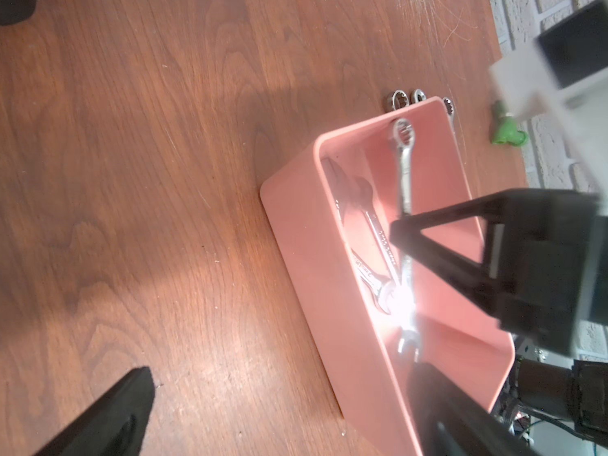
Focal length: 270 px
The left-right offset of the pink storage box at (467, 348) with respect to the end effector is 6.9 in right.
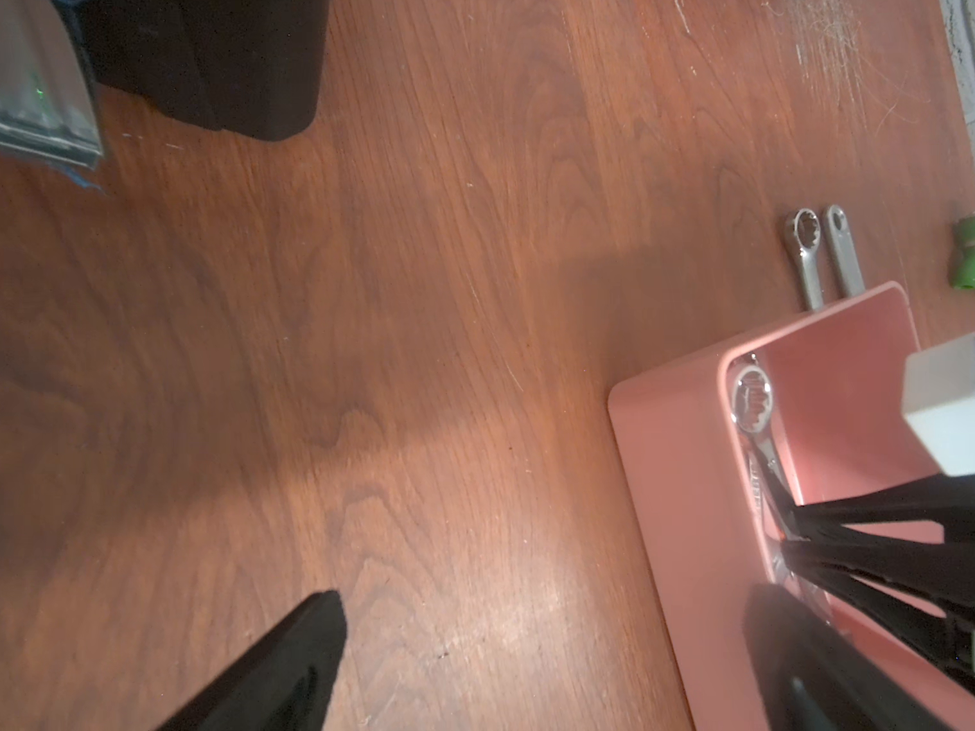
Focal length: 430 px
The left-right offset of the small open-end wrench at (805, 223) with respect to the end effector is 7.8 in right.
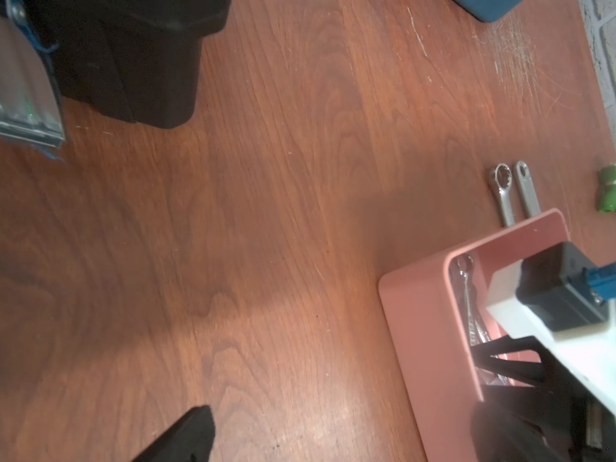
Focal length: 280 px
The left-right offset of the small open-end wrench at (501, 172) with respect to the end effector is 7.5 in right.
